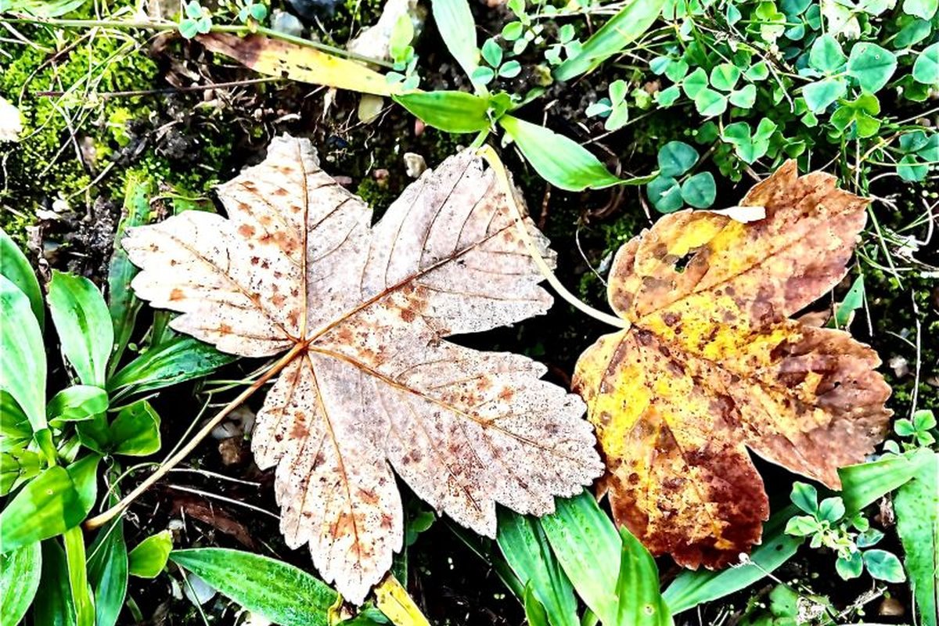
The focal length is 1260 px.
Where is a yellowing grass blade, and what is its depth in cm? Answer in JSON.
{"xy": [297, 62], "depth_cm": 30.5}
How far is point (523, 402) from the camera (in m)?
0.29
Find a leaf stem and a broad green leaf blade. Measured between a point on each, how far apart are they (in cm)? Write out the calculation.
Leaf stem: pixel (193, 440), depth ≈ 29.6 cm
Broad green leaf blade: pixel (125, 268), depth ≈ 30.3 cm
Offset across the image ≈ 4.5 cm
Depth offset = 30.3 - 29.6 = 0.7 cm
Straight-line distance = √(offset across the image² + depth offset²) = √(4.5² + 0.7²) = 4.6 cm
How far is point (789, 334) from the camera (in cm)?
27.6
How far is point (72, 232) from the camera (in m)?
0.31
